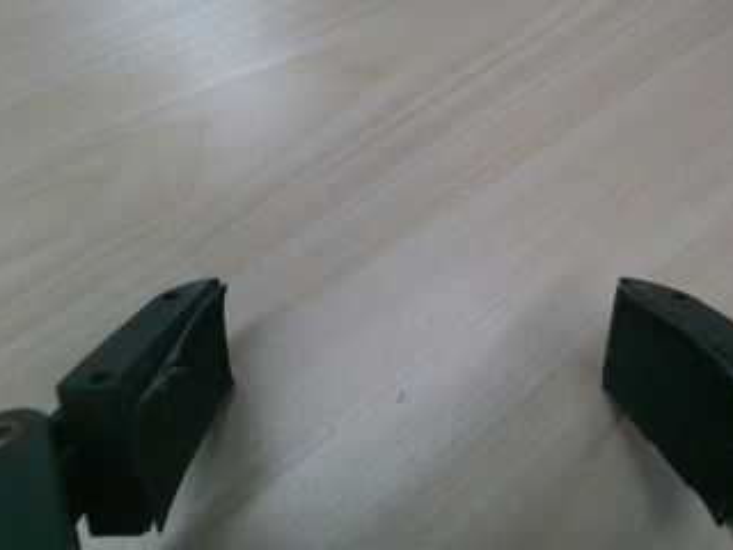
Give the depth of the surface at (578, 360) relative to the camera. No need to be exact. approx. 5in
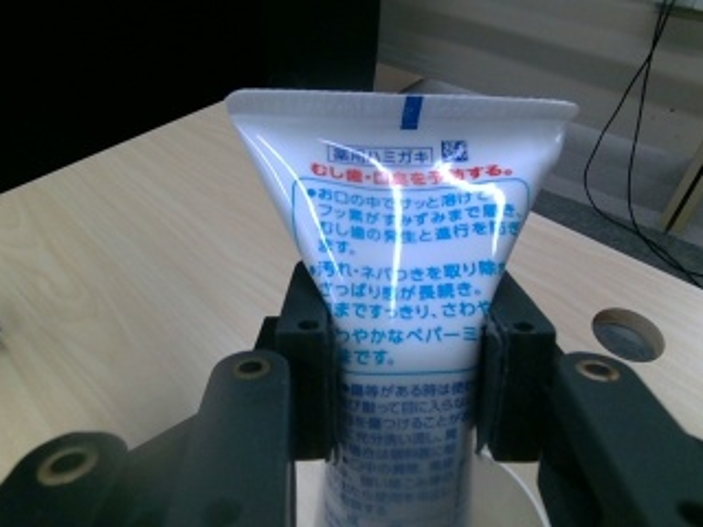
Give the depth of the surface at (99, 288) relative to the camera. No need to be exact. approx. 16in
